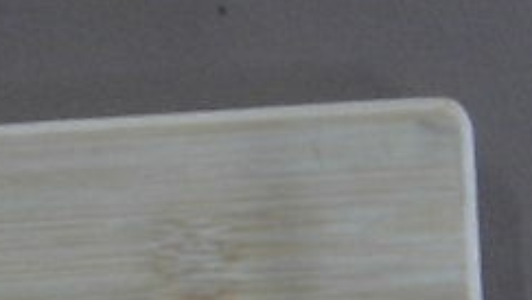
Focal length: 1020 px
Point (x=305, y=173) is 0.6 in above the tabletop.
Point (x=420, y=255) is 0.6 in above the tabletop.
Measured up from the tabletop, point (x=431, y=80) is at 0.0 in.
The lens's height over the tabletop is 6.6 in.
